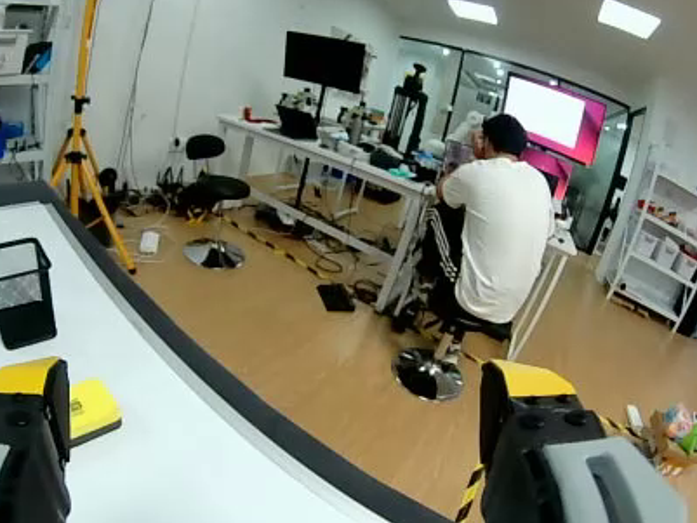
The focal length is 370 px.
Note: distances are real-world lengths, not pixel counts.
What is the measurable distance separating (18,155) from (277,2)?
2830 millimetres

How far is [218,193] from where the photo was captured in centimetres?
185.3

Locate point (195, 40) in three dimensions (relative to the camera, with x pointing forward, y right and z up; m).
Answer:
(2.378, -1.185, 1.779)

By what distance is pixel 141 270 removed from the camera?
5.754 feet

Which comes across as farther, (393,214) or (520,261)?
(393,214)

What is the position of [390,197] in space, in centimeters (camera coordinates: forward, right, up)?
(437.2, 51.4, 76.1)

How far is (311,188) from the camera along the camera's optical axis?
3710 millimetres

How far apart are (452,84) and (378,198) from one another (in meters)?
2.512

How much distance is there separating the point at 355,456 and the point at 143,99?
268.3 cm

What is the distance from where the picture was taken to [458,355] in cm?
176.6

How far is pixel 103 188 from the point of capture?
1.917 m

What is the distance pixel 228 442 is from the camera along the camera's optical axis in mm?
305

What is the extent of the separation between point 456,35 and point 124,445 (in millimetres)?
6151

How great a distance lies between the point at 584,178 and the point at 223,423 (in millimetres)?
5757

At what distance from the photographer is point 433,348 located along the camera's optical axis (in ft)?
6.295

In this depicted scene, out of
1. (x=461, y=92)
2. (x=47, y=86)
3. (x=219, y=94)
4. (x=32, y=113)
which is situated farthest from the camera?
(x=461, y=92)

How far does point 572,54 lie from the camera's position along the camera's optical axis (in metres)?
3.837

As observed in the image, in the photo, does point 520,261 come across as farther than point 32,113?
No

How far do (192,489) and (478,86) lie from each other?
593.6 centimetres

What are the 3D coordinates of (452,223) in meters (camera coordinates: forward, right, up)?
(1.488, 0.439, 0.147)

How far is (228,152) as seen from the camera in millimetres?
3137

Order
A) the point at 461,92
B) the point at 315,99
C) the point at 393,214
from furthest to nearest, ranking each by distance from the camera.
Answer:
the point at 461,92
the point at 393,214
the point at 315,99
